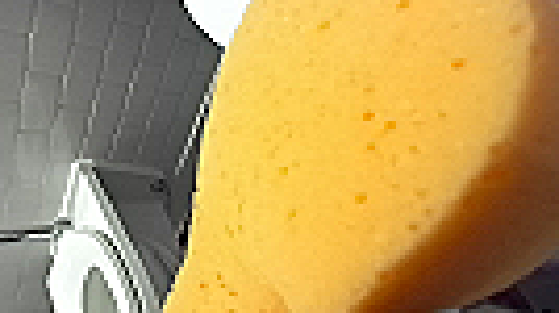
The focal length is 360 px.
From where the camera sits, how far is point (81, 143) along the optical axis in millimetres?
940

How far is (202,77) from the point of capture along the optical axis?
41.40 inches

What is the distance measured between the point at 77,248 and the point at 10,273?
0.398 m

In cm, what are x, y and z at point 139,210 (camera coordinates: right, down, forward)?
(-43.4, 16.8, 110.4)

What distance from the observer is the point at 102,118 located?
937mm

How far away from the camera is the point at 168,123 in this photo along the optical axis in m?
1.070

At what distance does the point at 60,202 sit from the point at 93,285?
0.285 m

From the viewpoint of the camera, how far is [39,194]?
3.104 feet

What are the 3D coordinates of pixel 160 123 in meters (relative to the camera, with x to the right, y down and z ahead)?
(-0.349, -0.098, 1.054)

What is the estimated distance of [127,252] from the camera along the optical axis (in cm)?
76.2

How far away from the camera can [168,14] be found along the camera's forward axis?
2.925 feet

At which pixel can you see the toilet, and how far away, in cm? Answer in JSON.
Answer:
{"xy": [77, 281], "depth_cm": 86.5}

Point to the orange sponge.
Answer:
(381, 156)

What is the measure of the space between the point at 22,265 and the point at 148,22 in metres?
0.809

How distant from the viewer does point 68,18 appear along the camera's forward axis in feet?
2.508

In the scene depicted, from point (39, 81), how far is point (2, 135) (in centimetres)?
16.0
